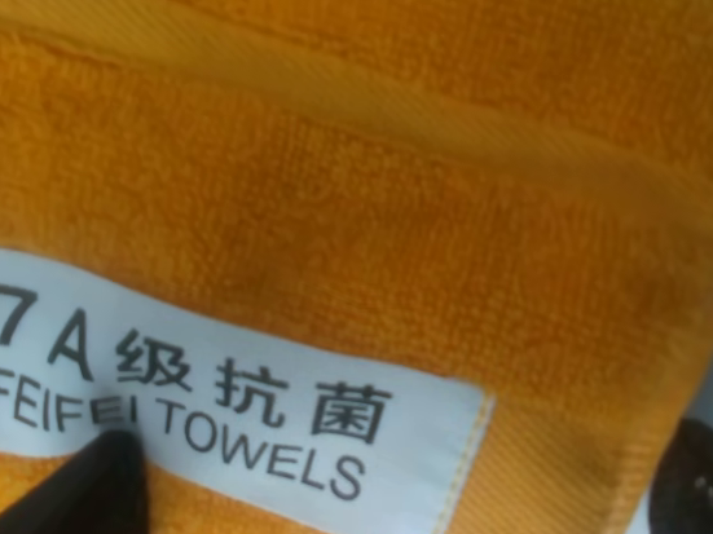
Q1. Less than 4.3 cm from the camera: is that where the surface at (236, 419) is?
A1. No.

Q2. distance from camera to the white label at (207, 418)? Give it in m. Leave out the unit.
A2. 0.103

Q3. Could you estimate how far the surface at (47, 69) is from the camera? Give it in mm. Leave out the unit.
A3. 104

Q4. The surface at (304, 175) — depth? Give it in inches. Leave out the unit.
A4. 4.1

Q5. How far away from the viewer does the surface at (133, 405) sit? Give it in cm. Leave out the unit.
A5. 10.4

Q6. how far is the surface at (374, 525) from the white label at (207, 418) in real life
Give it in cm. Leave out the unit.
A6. 2.9

